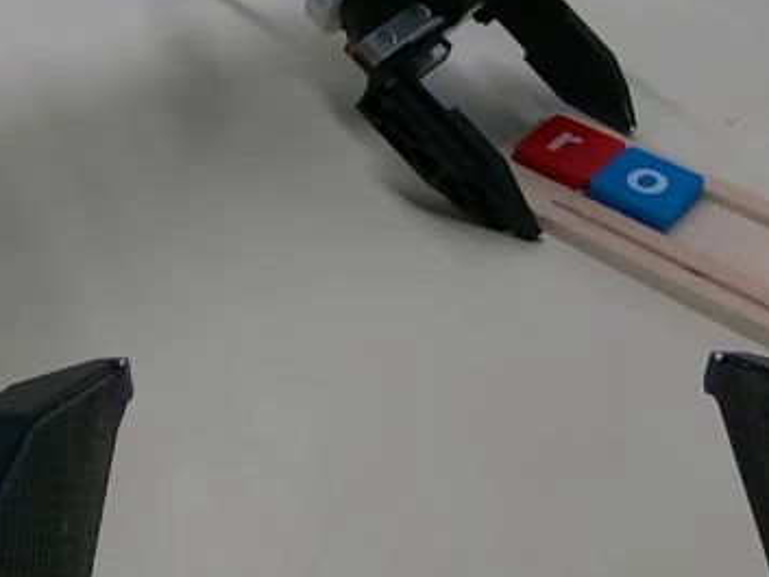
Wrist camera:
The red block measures 2.9 cm across.
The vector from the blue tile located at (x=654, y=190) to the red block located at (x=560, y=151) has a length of 3.7 cm.
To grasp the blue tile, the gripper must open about 3.3 cm.
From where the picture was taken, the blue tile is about 29.9 cm away.
